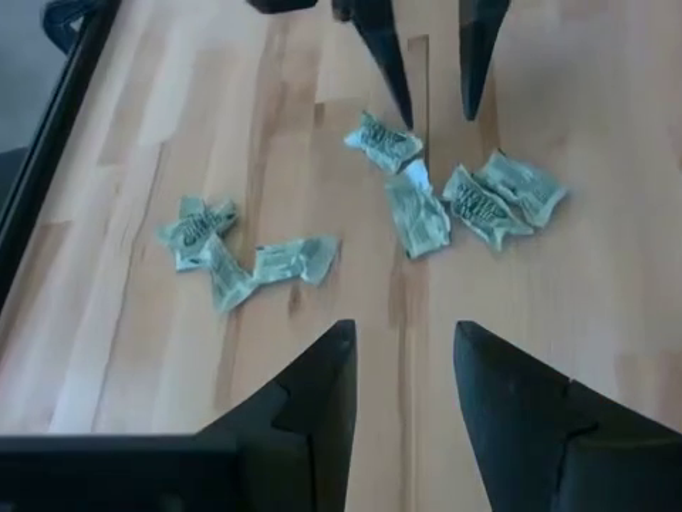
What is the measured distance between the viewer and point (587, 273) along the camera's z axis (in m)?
0.223

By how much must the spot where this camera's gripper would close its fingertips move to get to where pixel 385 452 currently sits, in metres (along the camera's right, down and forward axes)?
(0.007, 0.078, 0.118)

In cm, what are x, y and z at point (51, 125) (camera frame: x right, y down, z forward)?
(-27.8, -12.5, 45.5)

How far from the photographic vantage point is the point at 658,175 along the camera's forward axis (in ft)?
0.748

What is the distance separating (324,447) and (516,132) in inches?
9.94

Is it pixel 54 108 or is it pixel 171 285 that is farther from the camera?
pixel 54 108

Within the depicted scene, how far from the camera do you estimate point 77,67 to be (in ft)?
1.587

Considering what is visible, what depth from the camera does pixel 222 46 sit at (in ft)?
1.387

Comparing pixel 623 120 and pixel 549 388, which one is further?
pixel 623 120

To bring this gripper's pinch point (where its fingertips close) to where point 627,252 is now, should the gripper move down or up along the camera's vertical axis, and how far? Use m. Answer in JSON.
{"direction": "up", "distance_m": 0.022}

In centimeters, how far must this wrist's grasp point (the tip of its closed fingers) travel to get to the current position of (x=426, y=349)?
13.7

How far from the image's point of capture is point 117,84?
1.526 feet

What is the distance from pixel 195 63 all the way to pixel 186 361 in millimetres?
279

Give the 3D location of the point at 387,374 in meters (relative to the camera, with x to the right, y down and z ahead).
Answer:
(0.025, 0.063, 0.242)

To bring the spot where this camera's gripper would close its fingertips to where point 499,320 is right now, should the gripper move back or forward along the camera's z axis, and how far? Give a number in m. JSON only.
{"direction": "forward", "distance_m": 0.122}

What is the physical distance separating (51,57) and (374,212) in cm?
279.6

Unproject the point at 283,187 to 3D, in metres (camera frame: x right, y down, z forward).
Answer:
(-0.040, -0.048, 0.325)

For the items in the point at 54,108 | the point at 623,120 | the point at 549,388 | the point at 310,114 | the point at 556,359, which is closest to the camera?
the point at 549,388

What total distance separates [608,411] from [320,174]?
0.271 meters

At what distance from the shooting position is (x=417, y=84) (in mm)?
316

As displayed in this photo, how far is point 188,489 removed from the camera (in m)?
0.036

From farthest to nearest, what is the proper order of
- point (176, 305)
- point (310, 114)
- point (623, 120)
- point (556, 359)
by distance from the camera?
point (310, 114) → point (176, 305) → point (623, 120) → point (556, 359)

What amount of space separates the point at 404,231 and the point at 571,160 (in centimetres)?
10.2

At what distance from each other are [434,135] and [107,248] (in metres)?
0.266

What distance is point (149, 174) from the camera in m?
0.388

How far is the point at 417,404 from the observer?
0.755 feet
